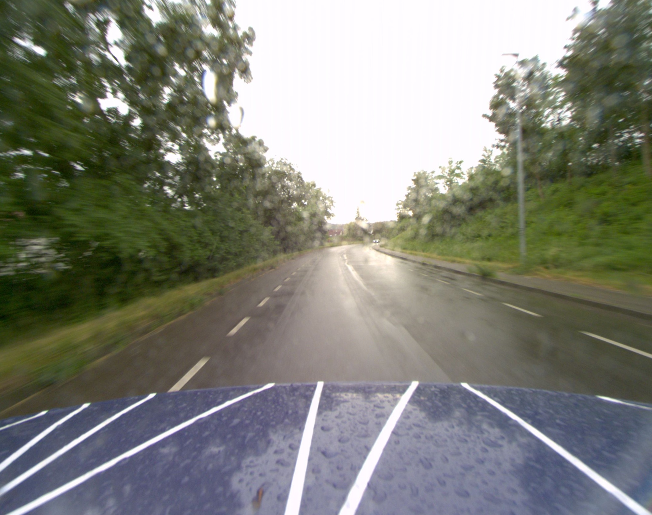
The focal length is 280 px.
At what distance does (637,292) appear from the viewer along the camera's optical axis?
707cm

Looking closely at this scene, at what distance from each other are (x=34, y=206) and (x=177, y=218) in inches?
158

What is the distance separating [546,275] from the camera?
10008 millimetres

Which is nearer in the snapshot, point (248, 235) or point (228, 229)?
point (228, 229)

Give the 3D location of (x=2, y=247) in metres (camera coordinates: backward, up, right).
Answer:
(-4.18, 0.16, -4.95)

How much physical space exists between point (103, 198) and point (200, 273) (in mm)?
3881

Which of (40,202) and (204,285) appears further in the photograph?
(204,285)

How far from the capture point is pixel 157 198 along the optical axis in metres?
9.47

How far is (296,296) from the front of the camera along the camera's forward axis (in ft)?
27.6

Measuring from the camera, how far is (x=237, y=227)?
42.0 ft

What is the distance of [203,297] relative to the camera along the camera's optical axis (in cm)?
728

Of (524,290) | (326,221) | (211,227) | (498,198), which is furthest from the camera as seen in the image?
(326,221)

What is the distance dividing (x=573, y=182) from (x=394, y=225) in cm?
5464

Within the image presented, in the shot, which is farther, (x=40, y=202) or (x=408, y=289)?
(x=408, y=289)

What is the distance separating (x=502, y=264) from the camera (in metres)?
13.2

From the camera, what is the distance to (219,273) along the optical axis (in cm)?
1043

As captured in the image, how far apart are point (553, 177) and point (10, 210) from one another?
30.1m

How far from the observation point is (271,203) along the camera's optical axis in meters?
24.9

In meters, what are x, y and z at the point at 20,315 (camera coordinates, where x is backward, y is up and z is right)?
(-4.40, -0.91, -4.84)

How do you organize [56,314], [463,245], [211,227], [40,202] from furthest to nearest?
[463,245] → [211,227] → [56,314] → [40,202]

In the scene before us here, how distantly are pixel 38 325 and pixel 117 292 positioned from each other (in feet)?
5.52

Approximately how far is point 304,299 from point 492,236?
14660 mm

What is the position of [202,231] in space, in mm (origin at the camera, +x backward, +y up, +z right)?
(-9068, 884, -4072)
